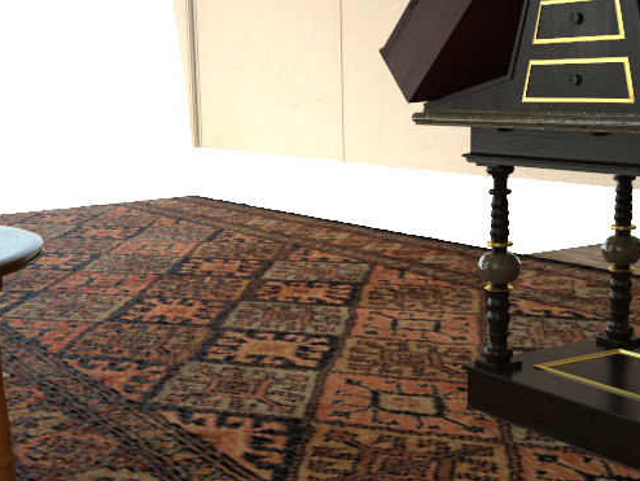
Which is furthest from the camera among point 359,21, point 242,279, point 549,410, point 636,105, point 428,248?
point 359,21

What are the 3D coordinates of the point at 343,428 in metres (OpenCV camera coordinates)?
(0.09, 0.72, 4.38)

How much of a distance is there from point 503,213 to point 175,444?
4.95 feet

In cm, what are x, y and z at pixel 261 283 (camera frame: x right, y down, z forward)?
(-38, 27, 734)

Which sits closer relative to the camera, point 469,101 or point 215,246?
point 469,101

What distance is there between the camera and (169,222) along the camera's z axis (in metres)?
10.4

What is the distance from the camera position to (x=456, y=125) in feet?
14.1

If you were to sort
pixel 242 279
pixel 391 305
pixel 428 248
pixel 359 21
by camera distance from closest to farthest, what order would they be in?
pixel 391 305 → pixel 242 279 → pixel 428 248 → pixel 359 21

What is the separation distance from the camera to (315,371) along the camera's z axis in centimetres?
519

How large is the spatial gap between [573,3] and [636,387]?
1395mm

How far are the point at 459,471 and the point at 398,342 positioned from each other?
182 centimetres

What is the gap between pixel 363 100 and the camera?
1560 cm

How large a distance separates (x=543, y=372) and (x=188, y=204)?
761cm

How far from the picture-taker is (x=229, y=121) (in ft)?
62.7

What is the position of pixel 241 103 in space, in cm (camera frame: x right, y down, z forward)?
(-127, -221, 1869)

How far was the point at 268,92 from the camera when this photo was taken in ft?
58.7

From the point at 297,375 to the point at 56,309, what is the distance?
2.12 metres

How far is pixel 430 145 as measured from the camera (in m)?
14.5

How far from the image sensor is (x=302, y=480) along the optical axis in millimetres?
3830

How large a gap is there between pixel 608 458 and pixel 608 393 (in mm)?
266

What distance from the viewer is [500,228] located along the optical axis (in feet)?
14.6

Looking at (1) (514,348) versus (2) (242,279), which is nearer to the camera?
(1) (514,348)

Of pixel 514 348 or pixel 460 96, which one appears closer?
pixel 460 96
